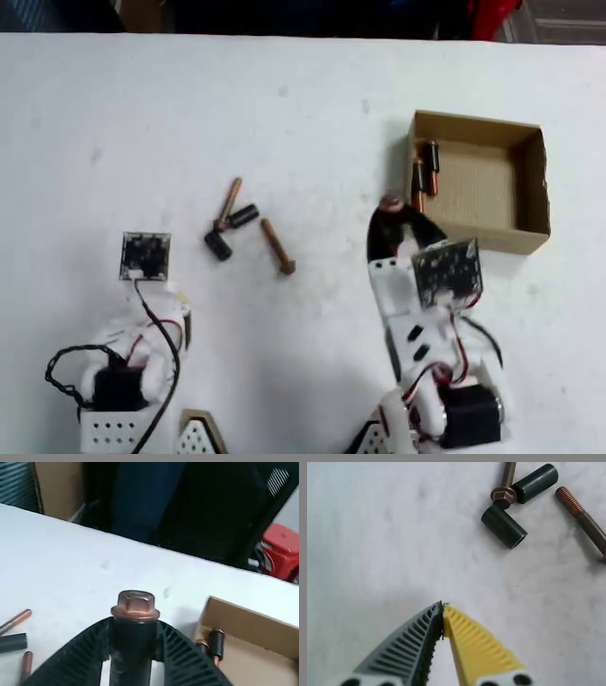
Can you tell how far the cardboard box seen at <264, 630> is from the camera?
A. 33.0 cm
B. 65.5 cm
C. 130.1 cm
A. 33.0 cm
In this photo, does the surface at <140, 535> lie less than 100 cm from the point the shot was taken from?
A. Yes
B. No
A. Yes
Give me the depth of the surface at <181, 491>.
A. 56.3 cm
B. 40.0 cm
A. 56.3 cm
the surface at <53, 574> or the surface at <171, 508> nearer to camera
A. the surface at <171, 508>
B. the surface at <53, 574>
B. the surface at <53, 574>
